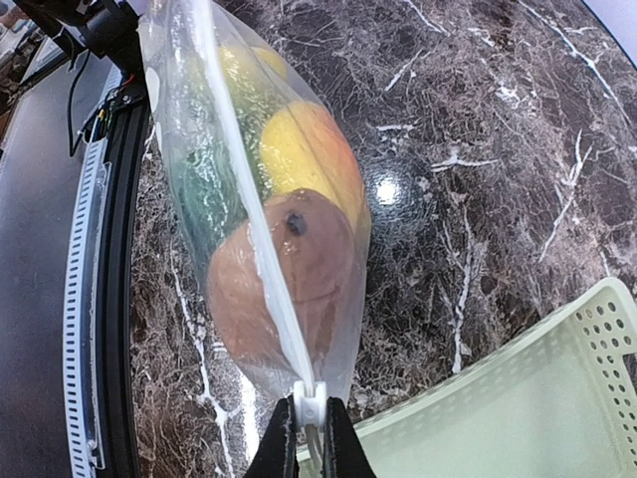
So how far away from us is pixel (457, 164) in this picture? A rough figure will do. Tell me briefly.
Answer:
It's about 31 cm away.
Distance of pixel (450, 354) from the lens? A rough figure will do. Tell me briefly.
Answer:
The camera is 26 cm from pixel (450, 354).
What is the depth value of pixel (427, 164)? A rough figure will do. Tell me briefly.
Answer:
About 31 cm from the camera.
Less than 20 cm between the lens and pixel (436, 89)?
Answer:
no
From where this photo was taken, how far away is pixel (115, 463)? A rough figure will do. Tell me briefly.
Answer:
I'd say 29 cm.
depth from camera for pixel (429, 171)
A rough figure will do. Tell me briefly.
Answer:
Close to 31 cm.
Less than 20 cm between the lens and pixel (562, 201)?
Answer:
no
